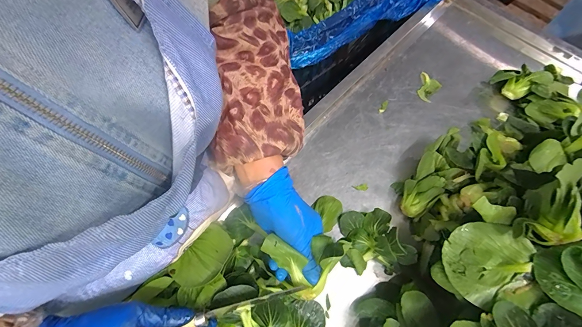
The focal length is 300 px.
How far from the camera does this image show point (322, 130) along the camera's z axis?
0.464 m

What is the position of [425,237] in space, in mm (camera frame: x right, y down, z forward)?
(177, 97, 389)

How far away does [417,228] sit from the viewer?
396 millimetres

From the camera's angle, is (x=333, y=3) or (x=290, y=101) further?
(x=333, y=3)

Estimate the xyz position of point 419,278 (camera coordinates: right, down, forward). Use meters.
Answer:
(0.155, 0.138, 0.356)

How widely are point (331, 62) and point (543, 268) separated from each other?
500mm

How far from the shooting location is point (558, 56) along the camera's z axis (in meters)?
0.517

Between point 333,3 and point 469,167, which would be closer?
point 469,167

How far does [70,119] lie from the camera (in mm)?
151

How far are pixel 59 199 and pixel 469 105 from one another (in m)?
0.535

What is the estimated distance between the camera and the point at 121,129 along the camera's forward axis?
0.171 m

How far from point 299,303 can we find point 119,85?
311mm

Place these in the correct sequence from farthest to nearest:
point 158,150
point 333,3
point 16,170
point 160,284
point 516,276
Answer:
point 333,3
point 160,284
point 516,276
point 158,150
point 16,170

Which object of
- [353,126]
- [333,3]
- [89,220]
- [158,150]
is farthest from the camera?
[333,3]

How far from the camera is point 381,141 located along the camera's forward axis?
1.487ft

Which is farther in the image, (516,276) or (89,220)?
(516,276)

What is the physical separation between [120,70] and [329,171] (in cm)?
32.0

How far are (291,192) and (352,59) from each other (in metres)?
0.475

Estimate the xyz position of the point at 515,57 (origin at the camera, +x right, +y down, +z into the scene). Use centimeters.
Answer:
(41.6, -19.6, 54.8)

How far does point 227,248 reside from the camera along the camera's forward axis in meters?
0.323

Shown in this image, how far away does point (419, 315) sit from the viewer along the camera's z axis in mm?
303

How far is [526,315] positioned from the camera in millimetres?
242

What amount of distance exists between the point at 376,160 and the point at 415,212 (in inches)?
3.69
